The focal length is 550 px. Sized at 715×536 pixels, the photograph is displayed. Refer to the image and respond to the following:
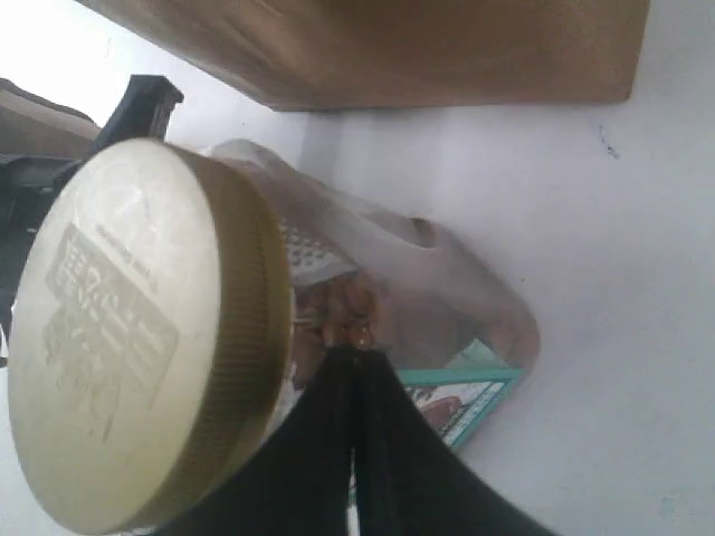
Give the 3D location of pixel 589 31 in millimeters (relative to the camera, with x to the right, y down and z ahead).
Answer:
(72, -66, 172)

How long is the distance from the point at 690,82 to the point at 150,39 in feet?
0.752

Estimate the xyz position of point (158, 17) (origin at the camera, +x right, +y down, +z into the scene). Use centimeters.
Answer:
(-7.9, -9.1, 22.1)

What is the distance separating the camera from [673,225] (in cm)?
20.2

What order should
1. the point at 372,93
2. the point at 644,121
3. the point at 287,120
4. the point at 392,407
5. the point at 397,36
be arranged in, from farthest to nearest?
1. the point at 287,120
2. the point at 372,93
3. the point at 644,121
4. the point at 397,36
5. the point at 392,407

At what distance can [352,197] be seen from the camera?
291mm

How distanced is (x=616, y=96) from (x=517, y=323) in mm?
95

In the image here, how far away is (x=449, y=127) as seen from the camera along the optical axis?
0.266 m

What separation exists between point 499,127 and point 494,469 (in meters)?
0.147

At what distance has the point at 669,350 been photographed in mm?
196

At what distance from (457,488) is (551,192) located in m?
0.183

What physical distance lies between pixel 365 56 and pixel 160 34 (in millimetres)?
99

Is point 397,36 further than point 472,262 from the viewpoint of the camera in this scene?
No

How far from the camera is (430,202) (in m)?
0.265

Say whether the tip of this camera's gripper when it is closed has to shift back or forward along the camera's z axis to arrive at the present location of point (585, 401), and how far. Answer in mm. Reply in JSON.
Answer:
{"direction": "forward", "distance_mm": 88}

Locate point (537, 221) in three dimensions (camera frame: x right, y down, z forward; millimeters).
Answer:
(76, -10, 232)

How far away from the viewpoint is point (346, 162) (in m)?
0.302

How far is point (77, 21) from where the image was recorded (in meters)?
0.542

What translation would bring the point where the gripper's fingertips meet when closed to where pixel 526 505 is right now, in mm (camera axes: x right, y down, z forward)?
(66, 68, 94)

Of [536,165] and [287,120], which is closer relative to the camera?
[536,165]

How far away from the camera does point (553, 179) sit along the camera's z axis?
231 millimetres

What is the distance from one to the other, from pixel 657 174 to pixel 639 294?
45 millimetres

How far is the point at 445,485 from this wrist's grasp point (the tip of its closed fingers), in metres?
0.051

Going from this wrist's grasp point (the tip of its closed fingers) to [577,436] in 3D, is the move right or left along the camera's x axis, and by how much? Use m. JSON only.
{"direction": "right", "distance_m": 0.083}

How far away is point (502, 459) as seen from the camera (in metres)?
0.223

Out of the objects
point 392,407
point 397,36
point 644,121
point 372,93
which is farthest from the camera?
point 372,93
